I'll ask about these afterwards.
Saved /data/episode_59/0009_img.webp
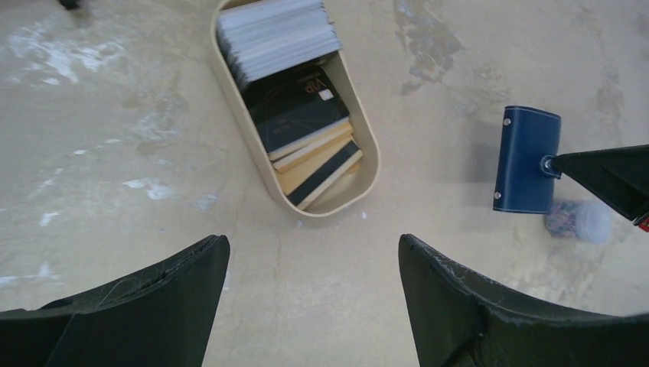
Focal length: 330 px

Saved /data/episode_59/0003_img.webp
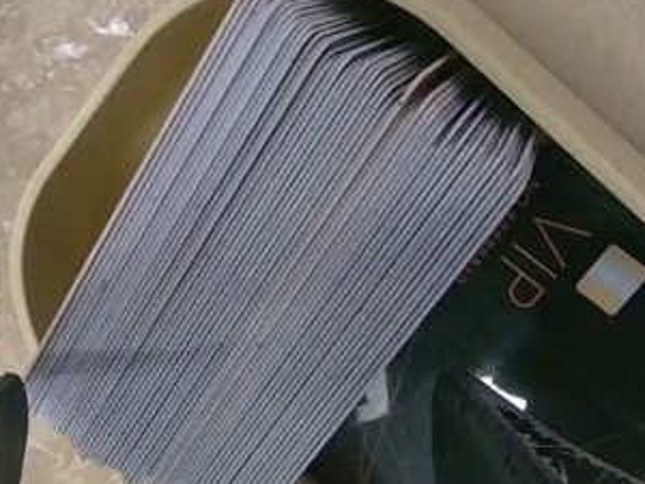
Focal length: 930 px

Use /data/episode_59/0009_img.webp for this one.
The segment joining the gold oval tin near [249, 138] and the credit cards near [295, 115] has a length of 4.7 cm.
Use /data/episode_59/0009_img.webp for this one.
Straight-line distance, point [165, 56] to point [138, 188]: 10.8 cm.
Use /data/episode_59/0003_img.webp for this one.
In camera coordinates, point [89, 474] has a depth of 23.6 cm.
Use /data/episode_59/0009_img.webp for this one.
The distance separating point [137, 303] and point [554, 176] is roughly 37.1 cm.
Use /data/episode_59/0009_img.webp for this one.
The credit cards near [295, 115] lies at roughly 29.0 cm from the camera.
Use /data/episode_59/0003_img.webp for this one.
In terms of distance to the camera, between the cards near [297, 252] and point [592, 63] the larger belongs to point [592, 63].
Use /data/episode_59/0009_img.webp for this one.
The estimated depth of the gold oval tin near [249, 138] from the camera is 26.9 cm.
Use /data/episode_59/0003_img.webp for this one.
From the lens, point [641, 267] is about 16.7 cm away.
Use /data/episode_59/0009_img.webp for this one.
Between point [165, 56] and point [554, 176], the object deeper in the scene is point [554, 176].
